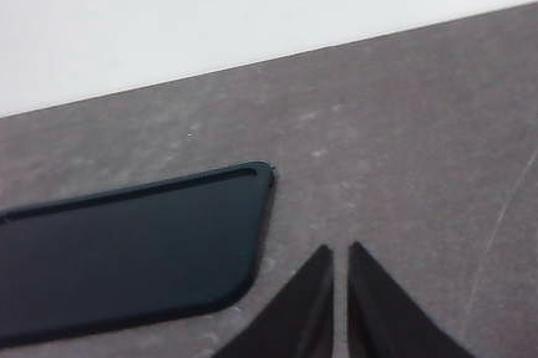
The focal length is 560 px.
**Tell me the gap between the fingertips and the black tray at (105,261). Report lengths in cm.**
33.5 cm

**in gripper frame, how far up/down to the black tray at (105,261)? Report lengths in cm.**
16.4 cm down

